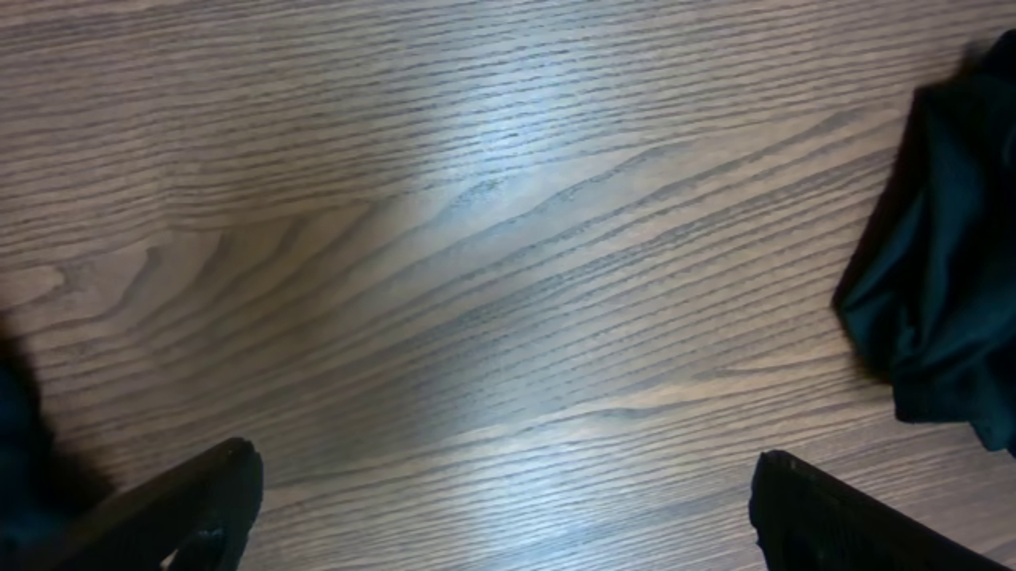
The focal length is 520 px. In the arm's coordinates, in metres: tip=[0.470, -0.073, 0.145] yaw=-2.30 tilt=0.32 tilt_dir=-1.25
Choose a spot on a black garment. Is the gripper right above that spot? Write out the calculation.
Black garment: at (926, 306)
Where the gripper would land: (456, 300)
Offset right in the picture ≈ 0.236 m
Offset up in the picture ≈ -0.003 m
Picture right, in the arm's axes = (cos(yaw), sin(yaw)) = (cos(-2.30), sin(-2.30)) = (-0.666, -0.746)
Picture up, in the arm's axes = (-sin(yaw), cos(yaw)) = (0.746, -0.666)
Move = offset right * picture right + offset up * picture up = 0.236 * (-0.666, -0.746) + (-0.003) * (0.746, -0.666) = (-0.159, -0.174) m
Goal = tip + move = (0.470, -0.073) + (-0.159, -0.174) = (0.311, -0.247) m
Length of the move = sqrt((-0.159)^2 + (-0.174)^2) = 0.236 m
Lined up (within 0.02 m)? 0.236 >= 0.02, so no
